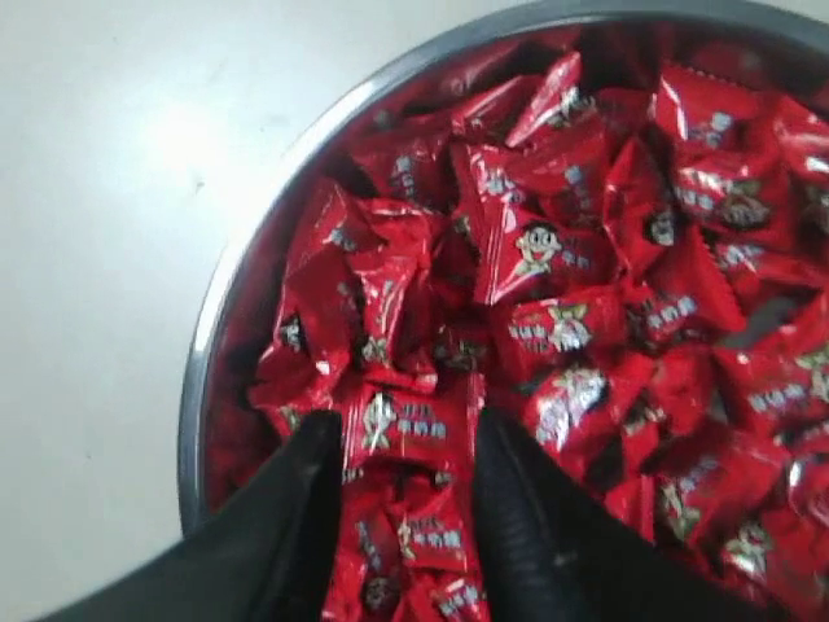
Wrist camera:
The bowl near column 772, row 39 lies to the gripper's right.
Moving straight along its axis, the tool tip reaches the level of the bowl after 7cm.
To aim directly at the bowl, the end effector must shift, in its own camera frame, up.
